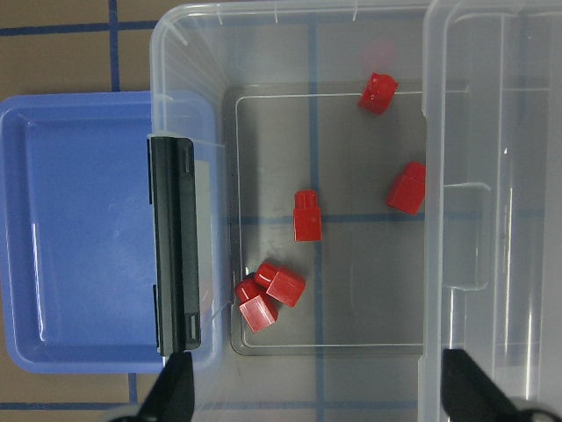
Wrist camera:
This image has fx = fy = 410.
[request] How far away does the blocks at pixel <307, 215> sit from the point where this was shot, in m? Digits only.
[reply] 0.456
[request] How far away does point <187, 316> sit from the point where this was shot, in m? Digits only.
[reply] 0.339
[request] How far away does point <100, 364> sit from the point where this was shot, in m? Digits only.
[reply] 0.494
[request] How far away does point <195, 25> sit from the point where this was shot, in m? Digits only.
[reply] 0.329
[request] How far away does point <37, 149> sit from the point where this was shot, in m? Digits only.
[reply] 0.496
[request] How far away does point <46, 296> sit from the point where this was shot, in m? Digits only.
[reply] 0.511
